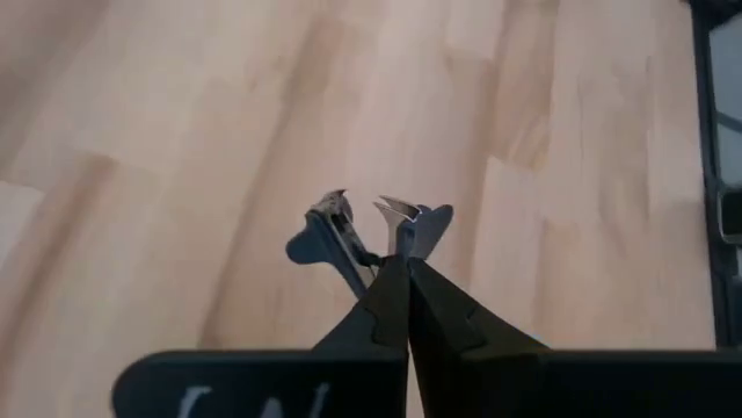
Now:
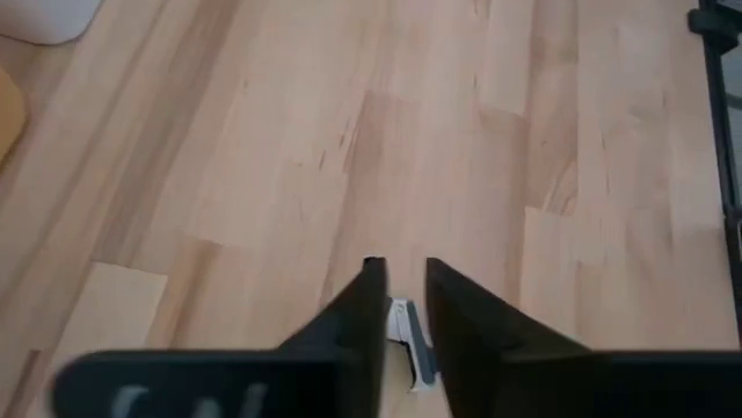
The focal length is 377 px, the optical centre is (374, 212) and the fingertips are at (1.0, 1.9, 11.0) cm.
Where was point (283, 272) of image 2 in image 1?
[193, 198]
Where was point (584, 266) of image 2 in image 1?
[551, 225]
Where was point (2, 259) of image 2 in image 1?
out of view
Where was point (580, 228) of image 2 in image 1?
[548, 184]
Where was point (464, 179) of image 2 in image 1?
[420, 118]
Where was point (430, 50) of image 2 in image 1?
out of view
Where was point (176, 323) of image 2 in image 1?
[50, 244]
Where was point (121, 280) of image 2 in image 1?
out of view
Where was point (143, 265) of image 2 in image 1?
[10, 176]
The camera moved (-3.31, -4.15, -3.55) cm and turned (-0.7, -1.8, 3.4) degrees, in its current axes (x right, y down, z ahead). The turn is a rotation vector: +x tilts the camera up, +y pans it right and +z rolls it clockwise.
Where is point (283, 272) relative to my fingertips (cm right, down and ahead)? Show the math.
Same point in image 1: (193, 198)
Lens distortion: small
Corrected for the turn = (193, 198) rotated by (0.7, 1.8, -3.4) degrees = (207, 204)
Shift in x = 207 - 283 = -76 px
Pixels from centre = 207 - 374 = -167 px
Depth = (focal length · move right - pixels from centre · move ahead) / shift = (377 · (-3.31) - (-167) · (-3.55)) / (-76) = (-1247.87 - 592.85) / (-76) = -1840.72 / (-76) = 24.2 cm
Right of the camera = (x - centre x) · depth / focal length = (283 - 374) · 24.2 / 377 = -5.8 cm
Down from the camera = (y - centre y) · depth / focal length = (272 - 212) · 24.2 / 377 = 3.9 cm
Offset = (right, down, depth) - fingertips = (-5.8, 3.9, 24.2) - (1.0, 1.9, 11.0) = (-6.8, 2.0, 13.2) cm
Would closing now pinch that exact spot? no
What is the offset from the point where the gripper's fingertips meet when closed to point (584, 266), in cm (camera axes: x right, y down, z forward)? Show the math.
Same point in image 1: (551, 225)
Lens distortion: small
Corrected for the turn = (551, 225) rotated by (0.7, 1.8, -3.4) degrees = (566, 210)
Shift in y = 210 - 266 = -56 px
Pixels from centre = 210 - 212 = -2 px
Depth = (focal length · move down - pixels from centre · move ahead) / shift = (377 · (-4.15) - (-2) · (-3.55)) / (-56) = (-1564.55 - 7.1) / (-56) = -1571.65 / (-56) = 28.1 cm
Right of the camera ≈ 15.9 cm
Down from the camera ≈ 4.0 cm
Offset = (right, down, depth) - fingertips = (15.9, 4.0, 28.1) - (1.0, 1.9, 11.0) = (14.9, 2.1, 17.1) cm
Would closing now pinch that exact spot? no
